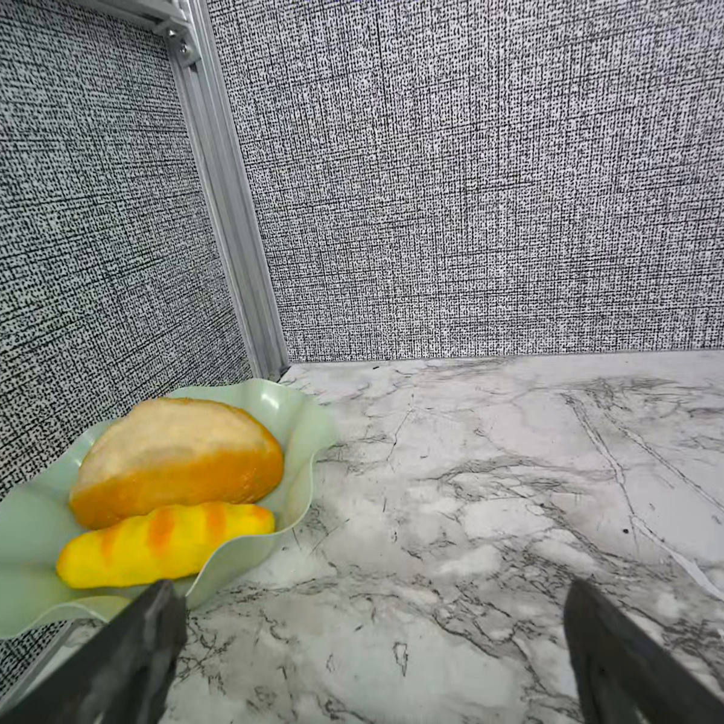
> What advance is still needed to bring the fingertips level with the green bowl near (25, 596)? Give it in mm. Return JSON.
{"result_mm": 77}
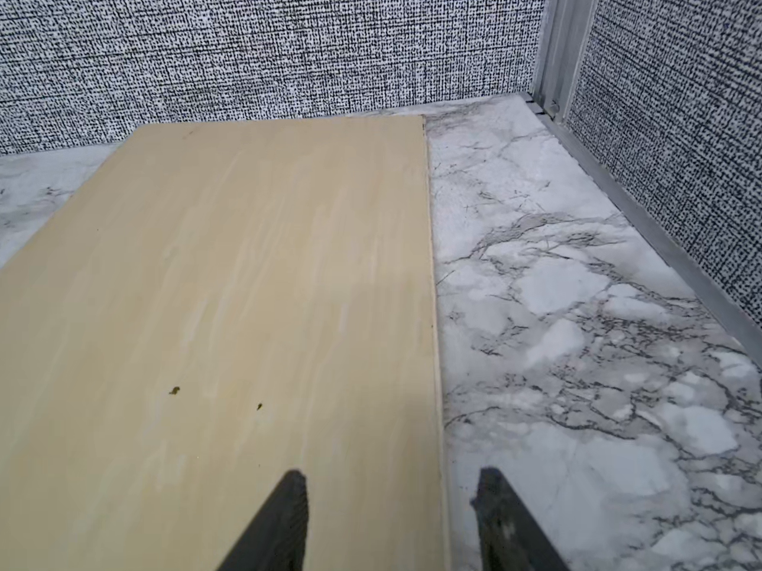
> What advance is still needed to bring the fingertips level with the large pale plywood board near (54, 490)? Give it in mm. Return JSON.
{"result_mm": 51}
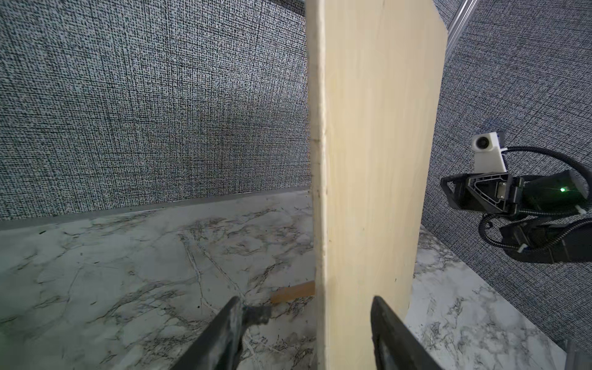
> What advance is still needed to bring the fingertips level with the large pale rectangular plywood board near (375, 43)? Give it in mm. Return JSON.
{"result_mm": 75}
